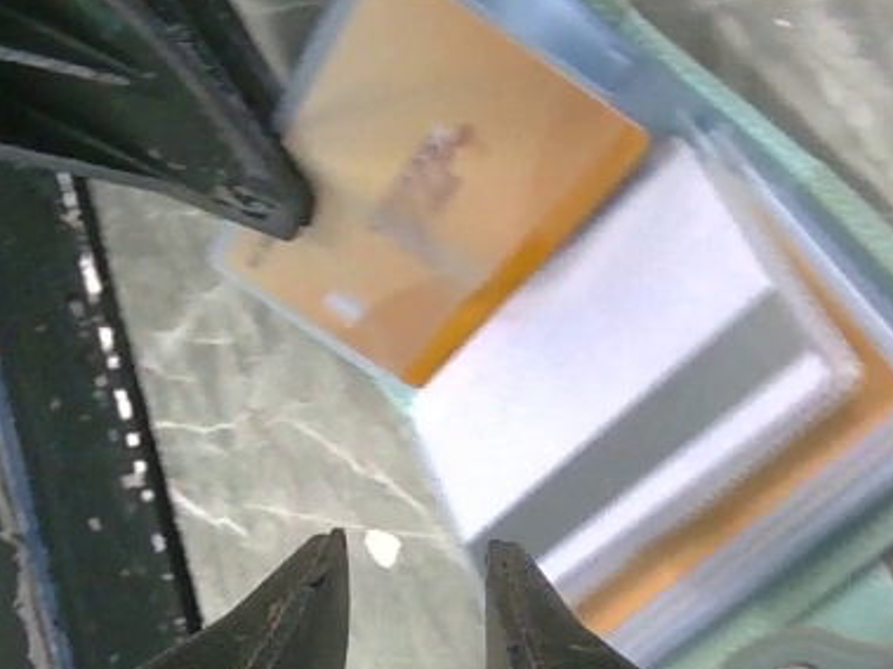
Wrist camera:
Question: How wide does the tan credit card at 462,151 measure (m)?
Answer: I'd say 0.056 meters.

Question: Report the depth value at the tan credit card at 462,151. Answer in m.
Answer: About 0.187 meters.

